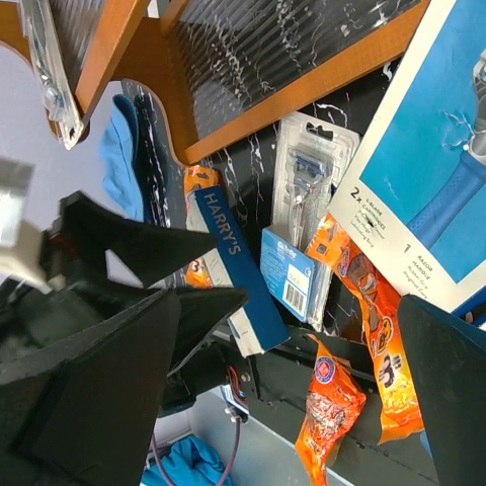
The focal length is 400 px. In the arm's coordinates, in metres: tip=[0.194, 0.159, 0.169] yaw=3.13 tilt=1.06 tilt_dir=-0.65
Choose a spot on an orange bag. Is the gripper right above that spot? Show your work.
Orange bag: at (335, 399)
Spot straight below the gripper: (466, 242)
Gap right in the picture ≈ -0.109 m
Gap up in the picture ≈ -0.180 m
Picture right, in the arm's axes = (cos(yaw), sin(yaw)) = (cos(3.13), sin(3.13)) = (-1.000, 0.012)
Picture up, in the arm's axes = (-sin(yaw), cos(yaw)) = (-0.012, -1.000)
Move = gap right × picture right + gap up × picture up = -0.109 × (-1.000, 0.012) + (-0.180) × (-0.012, -1.000) = (0.111, 0.179) m
Goal = tip + move = (0.194, 0.159) + (0.111, 0.179) = (0.305, 0.338) m
Distance to move = √(0.111² + 0.179²) = 0.211 m
Lined up (within 0.02 m)? 0.211 ≥ 0.02, so no
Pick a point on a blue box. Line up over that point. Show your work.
Blue box: at (258, 328)
Spot straight below the gripper: (466, 242)
Gap right in the picture ≈ -0.204 m
Gap up in the picture ≈ -0.144 m
Picture right, in the arm's axes = (cos(yaw), sin(yaw)) = (cos(3.13), sin(3.13)) = (-1.000, 0.012)
Picture up, in the arm's axes = (-sin(yaw), cos(yaw)) = (-0.012, -1.000)
Move = gap right × picture right + gap up × picture up = -0.204 × (-1.000, 0.012) + (-0.144) × (-0.012, -1.000) = (0.206, 0.142) m
Goal = tip + move = (0.194, 0.159) + (0.206, 0.142) = (0.400, 0.301) m
Distance to move = √(0.206² + 0.142²) = 0.250 m
Already lined up (within 0.02 m)? 0.250 ≥ 0.02, so no
